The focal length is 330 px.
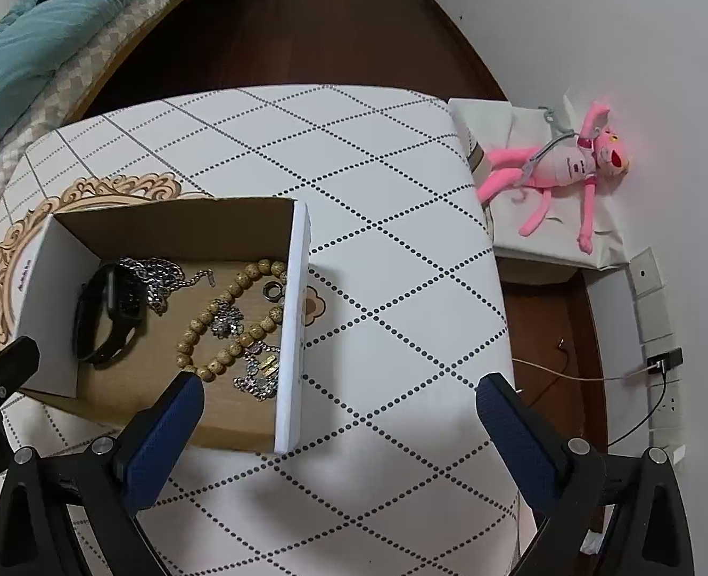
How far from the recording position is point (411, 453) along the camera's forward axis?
0.18 m

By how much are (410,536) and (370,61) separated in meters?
1.35

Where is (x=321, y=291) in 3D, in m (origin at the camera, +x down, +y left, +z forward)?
(0.003, 0.021, 0.218)

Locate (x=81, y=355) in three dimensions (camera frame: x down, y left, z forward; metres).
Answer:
(0.051, 0.196, 0.172)

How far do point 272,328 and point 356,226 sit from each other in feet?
0.31

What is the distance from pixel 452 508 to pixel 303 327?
0.16m

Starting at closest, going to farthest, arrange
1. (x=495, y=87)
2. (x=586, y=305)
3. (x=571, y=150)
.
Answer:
(x=571, y=150) < (x=586, y=305) < (x=495, y=87)

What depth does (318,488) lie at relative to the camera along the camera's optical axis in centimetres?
17.2

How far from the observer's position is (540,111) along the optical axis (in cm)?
65.3

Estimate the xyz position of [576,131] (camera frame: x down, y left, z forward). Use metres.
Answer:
(-0.341, -0.501, 0.546)

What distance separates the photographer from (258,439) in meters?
0.17

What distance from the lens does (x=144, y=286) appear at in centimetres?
20.0

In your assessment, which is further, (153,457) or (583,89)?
(583,89)

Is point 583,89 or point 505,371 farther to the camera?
point 583,89

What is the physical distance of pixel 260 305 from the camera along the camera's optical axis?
0.21m

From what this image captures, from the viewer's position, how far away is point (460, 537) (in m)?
0.16

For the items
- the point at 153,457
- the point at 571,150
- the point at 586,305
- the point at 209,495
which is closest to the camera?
the point at 153,457

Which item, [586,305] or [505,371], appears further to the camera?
[586,305]

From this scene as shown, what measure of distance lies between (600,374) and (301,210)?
771 mm

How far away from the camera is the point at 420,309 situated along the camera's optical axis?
8.59 inches

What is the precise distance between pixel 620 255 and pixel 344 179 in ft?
2.04

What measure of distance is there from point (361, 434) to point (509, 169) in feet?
1.96

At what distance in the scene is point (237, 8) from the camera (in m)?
1.22
